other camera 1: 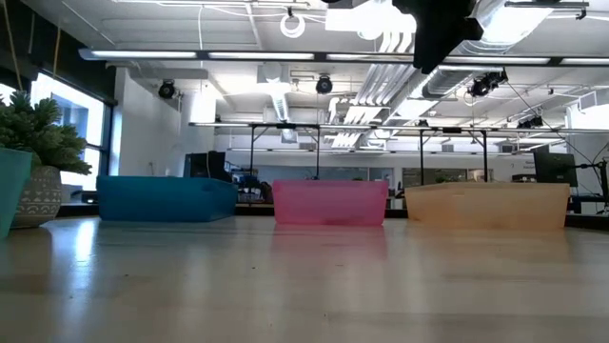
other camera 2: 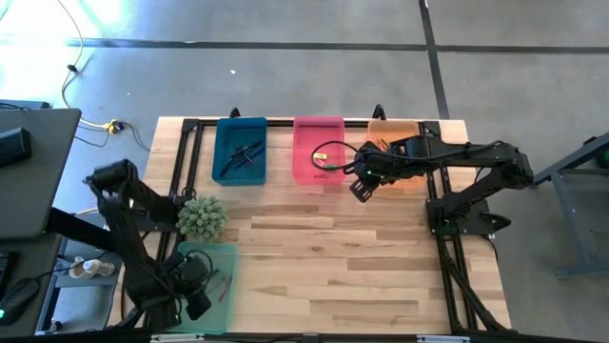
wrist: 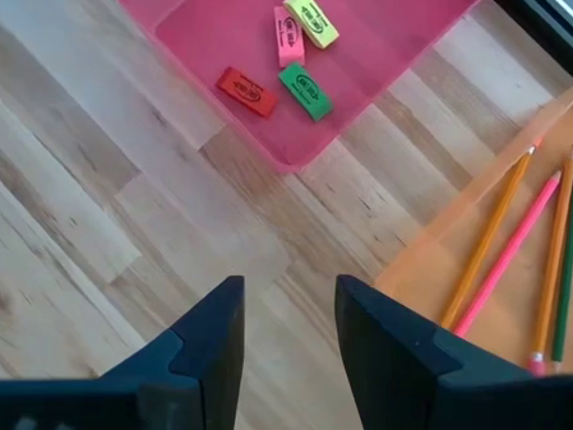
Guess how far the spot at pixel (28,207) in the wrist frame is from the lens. 31.3 cm
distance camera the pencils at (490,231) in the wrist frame 34.5 cm
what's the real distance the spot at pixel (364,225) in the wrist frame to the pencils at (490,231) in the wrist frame 10.2 cm
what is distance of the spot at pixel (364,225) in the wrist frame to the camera 34.0 cm
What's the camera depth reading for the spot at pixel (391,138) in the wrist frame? 35.0 cm
